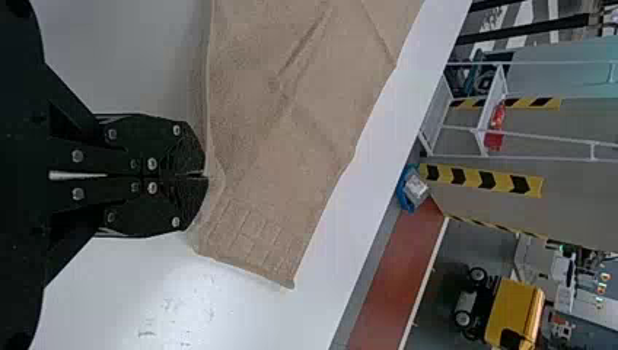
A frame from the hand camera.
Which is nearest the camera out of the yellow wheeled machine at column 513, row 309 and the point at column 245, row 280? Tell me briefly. The point at column 245, row 280 is nearer the lens.
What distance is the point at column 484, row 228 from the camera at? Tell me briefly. About 3.98 m from the camera.
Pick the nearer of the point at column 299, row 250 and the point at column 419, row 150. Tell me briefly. It's the point at column 299, row 250.
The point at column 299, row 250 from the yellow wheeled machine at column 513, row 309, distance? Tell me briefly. Roughly 3.80 m in a straight line.
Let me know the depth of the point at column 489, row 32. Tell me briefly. The depth is 2.01 m.
